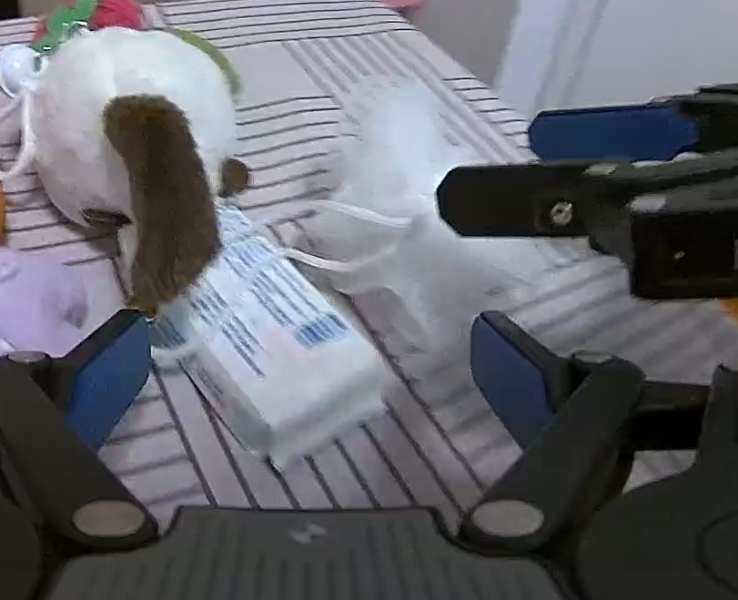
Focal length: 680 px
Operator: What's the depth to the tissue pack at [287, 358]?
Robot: 18.5 cm
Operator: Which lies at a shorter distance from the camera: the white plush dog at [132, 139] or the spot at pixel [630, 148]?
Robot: the white plush dog at [132, 139]
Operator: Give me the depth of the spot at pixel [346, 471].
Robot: 18.8 cm
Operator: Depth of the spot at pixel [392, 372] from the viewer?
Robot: 21.5 cm
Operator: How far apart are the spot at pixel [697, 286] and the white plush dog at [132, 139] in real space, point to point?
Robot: 13.6 cm
